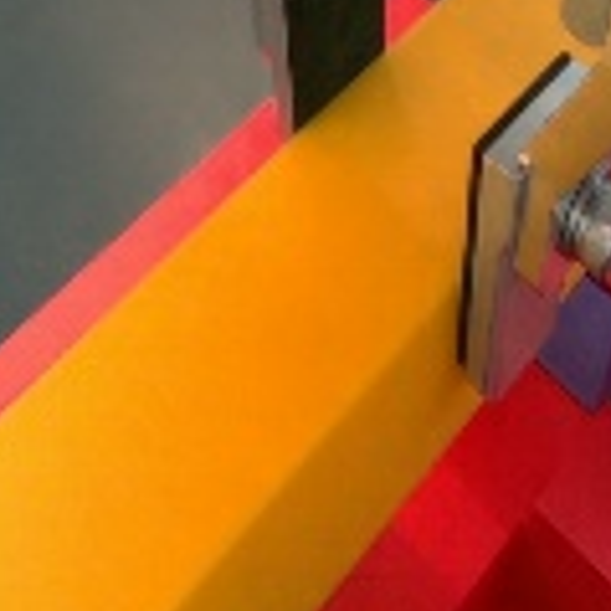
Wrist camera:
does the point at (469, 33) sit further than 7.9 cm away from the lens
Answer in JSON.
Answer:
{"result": true}
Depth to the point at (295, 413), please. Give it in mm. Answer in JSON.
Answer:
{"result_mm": 113}
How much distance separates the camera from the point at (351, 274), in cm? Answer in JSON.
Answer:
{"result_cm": 12.5}
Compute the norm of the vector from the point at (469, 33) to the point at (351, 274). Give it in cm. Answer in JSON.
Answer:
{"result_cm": 4.9}
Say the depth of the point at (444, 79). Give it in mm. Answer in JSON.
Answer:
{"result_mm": 145}
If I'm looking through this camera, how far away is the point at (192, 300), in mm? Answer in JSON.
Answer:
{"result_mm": 123}
